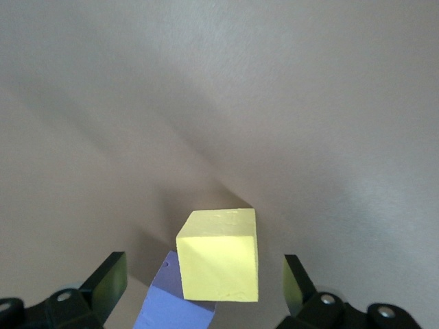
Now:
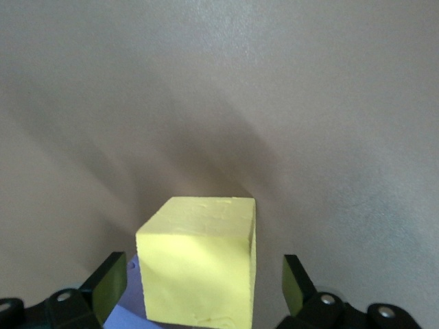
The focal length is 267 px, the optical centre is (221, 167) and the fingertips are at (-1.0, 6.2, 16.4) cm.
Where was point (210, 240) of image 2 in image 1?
[227, 238]
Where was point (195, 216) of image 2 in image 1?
[213, 224]
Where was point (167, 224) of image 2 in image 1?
[196, 230]
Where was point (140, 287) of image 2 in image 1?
[179, 276]
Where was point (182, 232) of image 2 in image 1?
[207, 234]
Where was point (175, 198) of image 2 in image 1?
[195, 212]
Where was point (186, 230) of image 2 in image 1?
[210, 233]
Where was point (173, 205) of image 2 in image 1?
[196, 217]
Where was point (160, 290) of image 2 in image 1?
[193, 277]
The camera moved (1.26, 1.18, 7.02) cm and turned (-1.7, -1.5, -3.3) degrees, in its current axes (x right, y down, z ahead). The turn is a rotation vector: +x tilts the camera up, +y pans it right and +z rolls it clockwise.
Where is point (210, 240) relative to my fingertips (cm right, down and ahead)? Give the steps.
Match in image 1: (227, 238)
Lens distortion: small
With the camera's turn undone = (227, 238) rotated by (1.7, 1.5, 3.3) degrees = (230, 230)
Disparity in x = 230 - 210 = 20 px
Pixels from centre = 230 - 221 = 9 px
Depth = (focal length * move right - pixels from centre * move ahead) / disparity = (267 * 1.26 - 9 * 7.02) / 20 = (336.42 - 63.18) / 20 = 273.24 / 20 = 13.7 cm
Right of the camera = (x - centre x) * depth / focal length = (210 - 221) * 13.7 / 267 = -0.6 cm
Down from the camera = (y - centre y) * depth / focal length = (240 - 167) * 13.7 / 267 = 3.7 cm
Offset = (right, down, depth) - fingertips = (-0.6, 3.7, 13.7) - (-1.0, 6.2, 16.4) = (0.4, -2.5, -2.7) cm
Between the fingers? no
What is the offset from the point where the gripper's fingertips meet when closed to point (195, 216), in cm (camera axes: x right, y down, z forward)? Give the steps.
Match in image 1: (213, 224)
Lens distortion: small
With the camera's turn undone = (213, 224) rotated by (1.7, 1.5, 3.3) degrees = (217, 215)
Disparity in x = 217 - 195 = 22 px
Pixels from centre = 217 - 221 = -4 px
Depth = (focal length * move right - pixels from centre * move ahead) / disparity = (267 * 1.26 - (-4) * 7.02) / 22 = (336.42 - (-28.08)) / 22 = 364.5 / 22 = 16.6 cm
Right of the camera = (x - centre x) * depth / focal length = (195 - 221) * 16.6 / 267 = -1.6 cm
Down from the camera = (y - centre y) * depth / focal length = (216 - 167) * 16.6 / 267 = 3.0 cm
Offset = (right, down, depth) - fingertips = (-1.6, 3.0, 16.6) - (-1.0, 6.2, 16.4) = (-0.6, -3.2, 0.2) cm
Between the fingers? no
